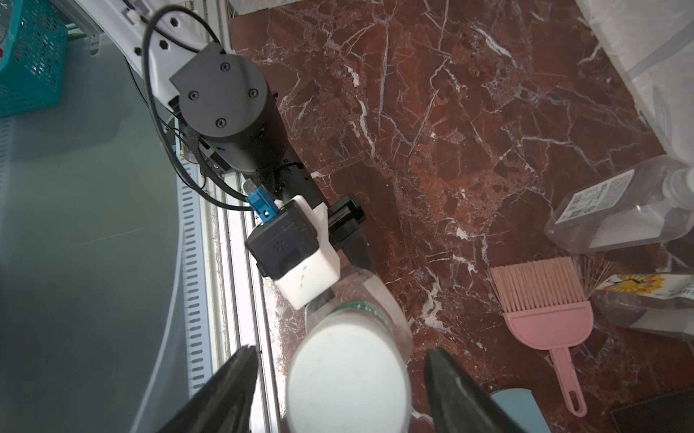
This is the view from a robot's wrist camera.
<question>how far is the pink brush @ (548, 311) in front of gripper along the direction its pointing
Measure in metres. Roughly is fine.</question>
<answer>0.20</answer>
<question>tool tip to the white cap @ (348, 379), distance please
Measure in metres. Roughly is fine.</question>
<answer>0.02</answer>
<question>To center the gripper on the pink brush @ (548, 311), go left or right?</question>
<answer>right</answer>
